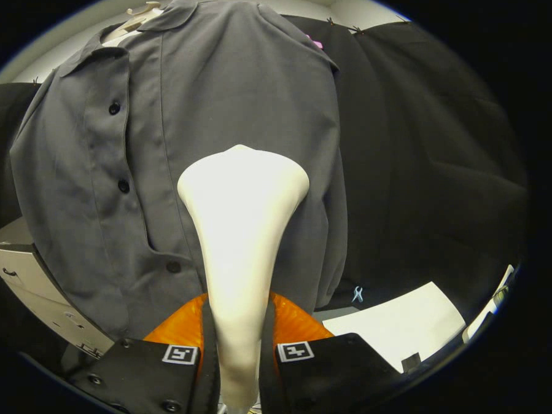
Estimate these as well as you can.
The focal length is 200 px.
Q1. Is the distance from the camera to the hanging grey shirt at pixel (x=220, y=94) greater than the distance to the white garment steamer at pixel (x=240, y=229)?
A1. yep

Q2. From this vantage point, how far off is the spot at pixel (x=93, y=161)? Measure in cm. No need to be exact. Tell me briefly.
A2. Looks like 15 cm.

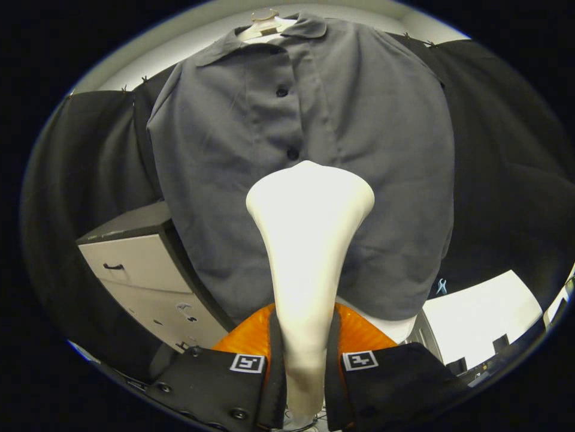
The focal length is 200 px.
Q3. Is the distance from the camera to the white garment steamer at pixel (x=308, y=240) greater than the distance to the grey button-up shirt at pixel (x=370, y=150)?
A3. nope

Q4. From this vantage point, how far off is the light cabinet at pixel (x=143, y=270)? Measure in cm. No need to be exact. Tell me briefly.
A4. Looks like 33 cm.

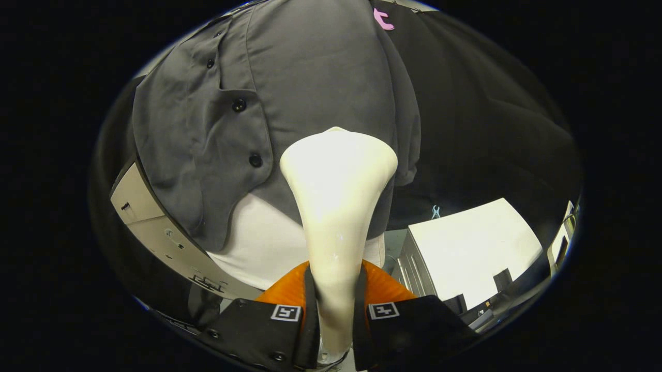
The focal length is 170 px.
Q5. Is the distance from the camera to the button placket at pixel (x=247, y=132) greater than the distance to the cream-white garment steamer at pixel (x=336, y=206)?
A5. yep

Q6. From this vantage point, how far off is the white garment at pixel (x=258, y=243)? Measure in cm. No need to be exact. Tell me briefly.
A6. Looks like 23 cm.

